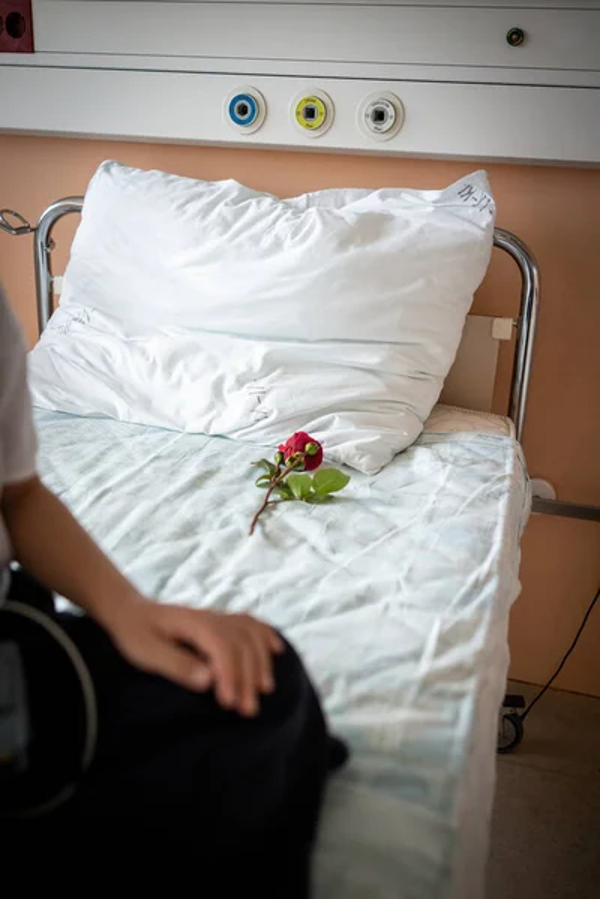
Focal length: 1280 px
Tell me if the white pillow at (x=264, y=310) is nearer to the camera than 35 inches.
no
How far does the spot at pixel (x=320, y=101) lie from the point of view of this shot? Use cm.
roughly 239.6 centimetres
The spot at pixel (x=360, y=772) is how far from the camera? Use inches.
roughly 53.3 inches
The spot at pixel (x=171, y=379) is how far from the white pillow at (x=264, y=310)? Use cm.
roughly 20.1 centimetres
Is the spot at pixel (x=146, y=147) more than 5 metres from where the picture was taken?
no
